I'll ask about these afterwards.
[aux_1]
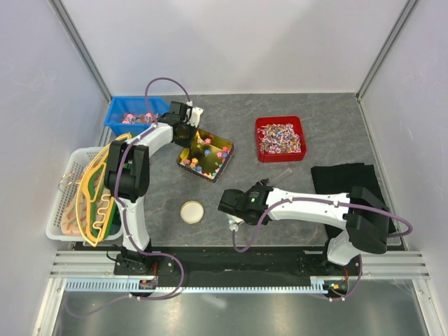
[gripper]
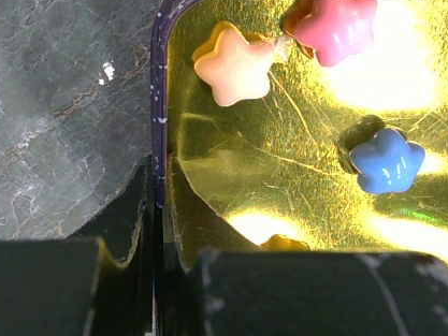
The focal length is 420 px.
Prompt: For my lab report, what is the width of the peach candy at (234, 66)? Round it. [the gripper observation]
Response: My estimate is 0.02 m.

